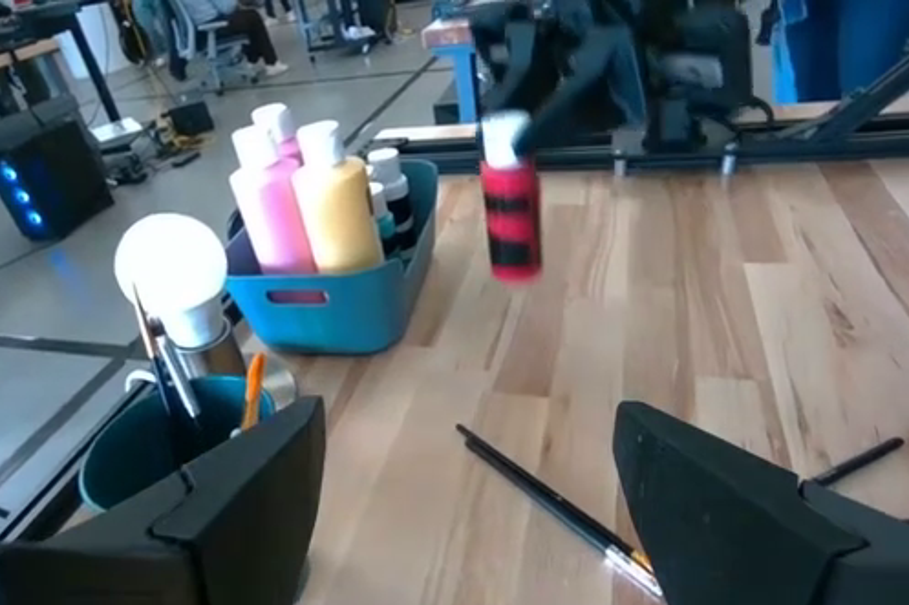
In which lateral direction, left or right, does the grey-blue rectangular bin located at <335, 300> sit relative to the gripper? left
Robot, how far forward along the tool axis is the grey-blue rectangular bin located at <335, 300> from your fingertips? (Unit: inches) ~11.7in
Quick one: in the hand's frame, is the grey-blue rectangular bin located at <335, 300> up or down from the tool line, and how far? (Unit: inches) down: 2.5in
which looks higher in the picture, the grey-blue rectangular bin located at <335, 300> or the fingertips the grey-blue rectangular bin located at <335, 300>
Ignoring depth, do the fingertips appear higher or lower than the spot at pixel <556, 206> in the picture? lower
